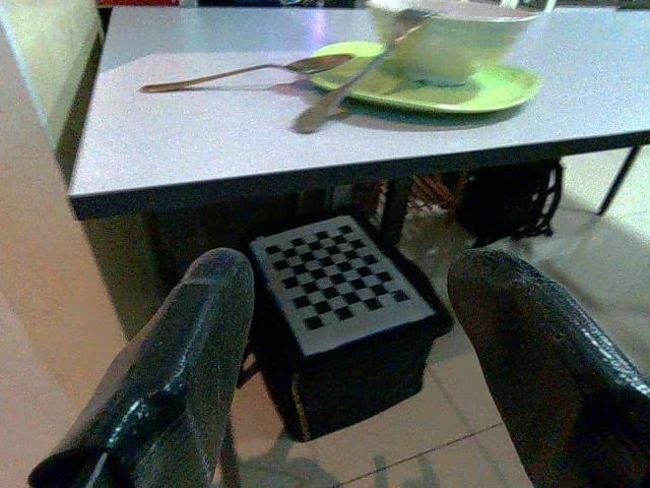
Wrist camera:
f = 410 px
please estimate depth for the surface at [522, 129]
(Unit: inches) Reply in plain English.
The surface at [522, 129] lies at roughly 13.3 inches from the camera.
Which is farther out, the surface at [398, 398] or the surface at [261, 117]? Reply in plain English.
Depth comparison of the surface at [398, 398] and the surface at [261, 117]: the farther is the surface at [398, 398].
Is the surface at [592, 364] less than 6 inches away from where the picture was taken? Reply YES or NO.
YES
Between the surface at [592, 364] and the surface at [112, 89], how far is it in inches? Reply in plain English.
Taking depth into account, the surface at [112, 89] and the surface at [592, 364] are 17.4 inches apart.
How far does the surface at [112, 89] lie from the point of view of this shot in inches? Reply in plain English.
The estimated depth of the surface at [112, 89] from the camera is 15.4 inches.
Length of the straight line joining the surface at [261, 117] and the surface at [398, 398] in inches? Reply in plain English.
The straight-line distance between the surface at [261, 117] and the surface at [398, 398] is 31.2 inches.
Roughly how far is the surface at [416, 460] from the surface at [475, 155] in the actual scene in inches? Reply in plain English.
Taking depth into account, the surface at [416, 460] and the surface at [475, 155] are 29.9 inches apart.
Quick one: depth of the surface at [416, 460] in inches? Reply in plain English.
The surface at [416, 460] sits 33.4 inches from the camera.
